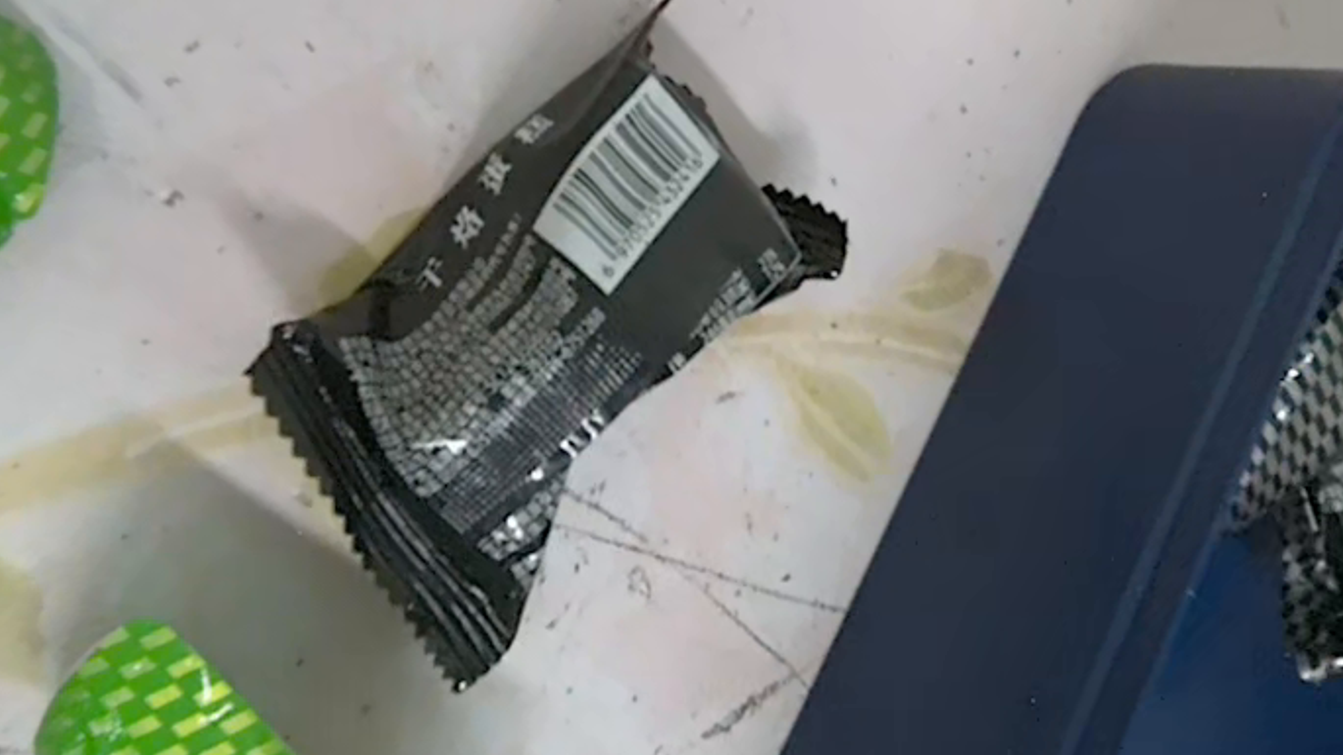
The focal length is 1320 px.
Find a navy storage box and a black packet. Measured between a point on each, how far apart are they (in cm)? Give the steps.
Navy storage box: at (1055, 701), depth: about 18.8 cm
Black packet: at (598, 244), depth: about 17.2 cm
Gap across the image: about 8.8 cm
Depth gap = 18.8 - 17.2 = 1.6 cm
Distance = sqrt(gap across the image^2 + depth gap^2) = sqrt(8.8^2 + 1.6^2) = 8.9 cm
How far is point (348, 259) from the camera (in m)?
0.182
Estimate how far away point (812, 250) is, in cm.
20.0
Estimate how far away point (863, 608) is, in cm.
22.5
